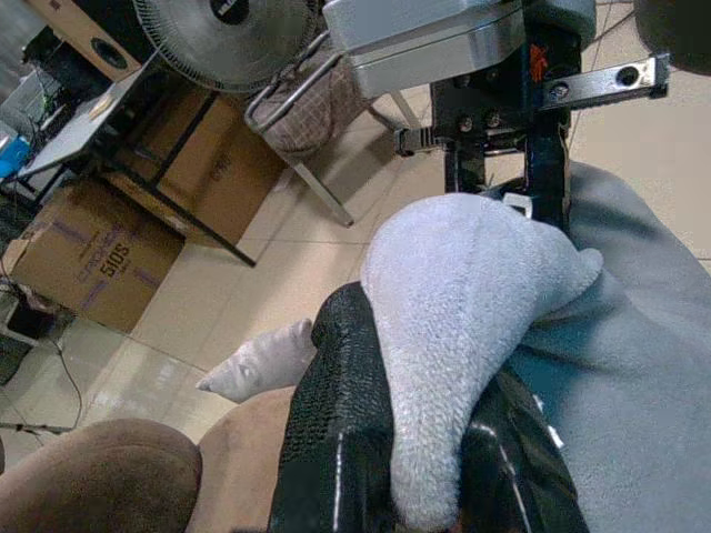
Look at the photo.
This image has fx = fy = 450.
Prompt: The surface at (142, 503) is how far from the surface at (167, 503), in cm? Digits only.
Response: 4.3

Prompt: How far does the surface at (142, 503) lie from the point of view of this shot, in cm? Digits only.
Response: 74.3

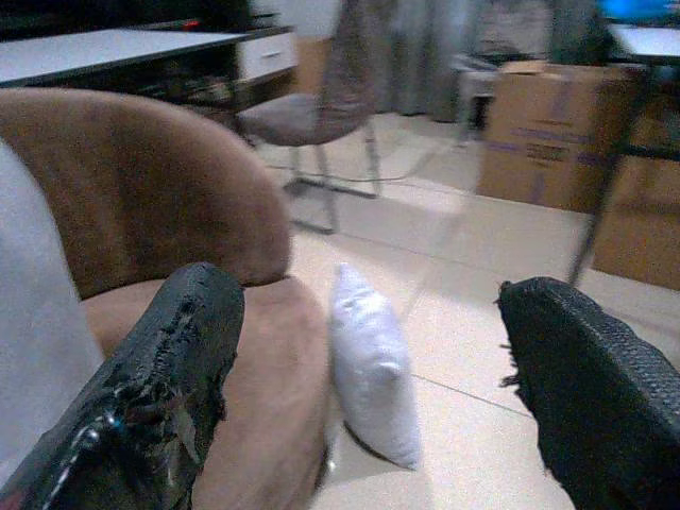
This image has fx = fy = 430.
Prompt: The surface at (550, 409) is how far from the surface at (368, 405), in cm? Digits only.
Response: 72.8

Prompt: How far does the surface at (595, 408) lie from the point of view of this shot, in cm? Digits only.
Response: 7.0

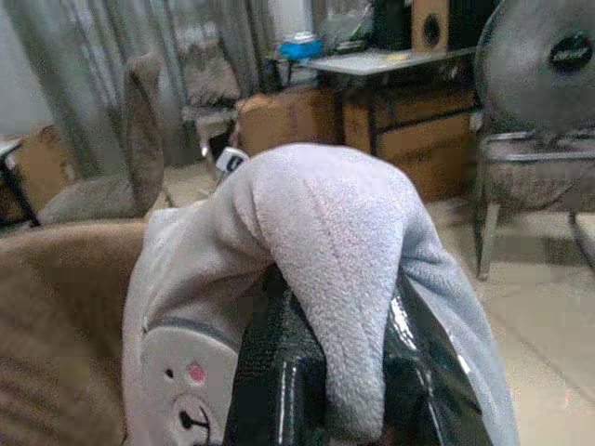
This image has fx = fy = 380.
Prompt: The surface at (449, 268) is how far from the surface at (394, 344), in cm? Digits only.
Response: 5.1

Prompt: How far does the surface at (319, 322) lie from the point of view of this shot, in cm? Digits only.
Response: 6.2

